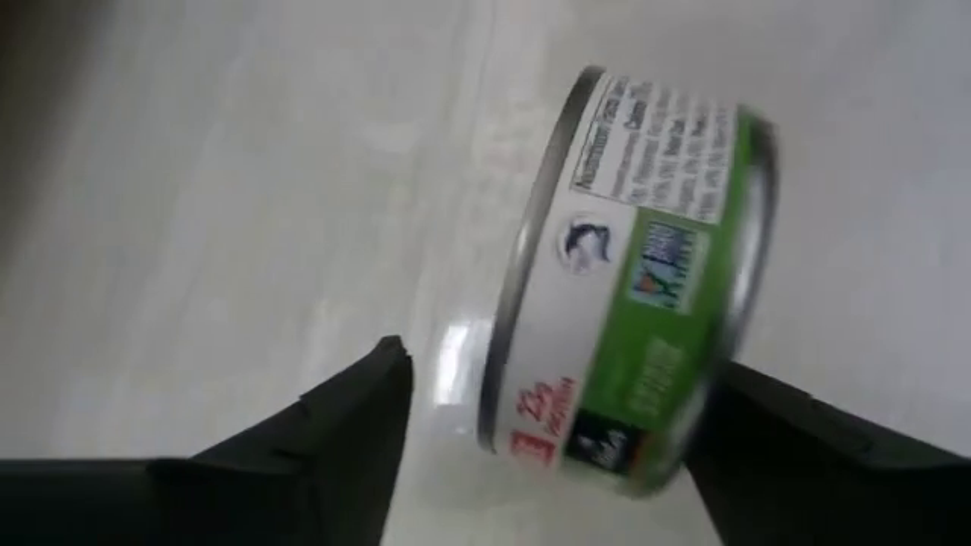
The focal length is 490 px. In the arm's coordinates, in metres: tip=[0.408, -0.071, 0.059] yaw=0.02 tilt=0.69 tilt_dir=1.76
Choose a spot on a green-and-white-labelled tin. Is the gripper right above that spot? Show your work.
Green-and-white-labelled tin: at (637, 288)
Going straight down, the gripper lands at: (535, 363)
Error right in the image ~ 0.017 m
Error up in the image ~ 0.004 m
Image right, in the arm's axes = (cos(yaw), sin(yaw)) = (cos(0.02), sin(0.02)) = (1.000, 0.020)
Image up, in the arm's axes = (-sin(yaw), cos(yaw)) = (-0.020, 1.000)
Move = error right * image right + error up * image up = 0.017 * (1.000, 0.020) + 0.004 * (-0.020, 1.000) = (0.017, 0.004) m
Target = tip + move = (0.408, -0.071) + (0.017, 0.004) = (0.425, -0.067) m
Distance to move = sqrt(0.017**2 + 0.004**2) = 0.017 m
Lined up (within 0.02 m)? 0.017 < 0.02, so yes
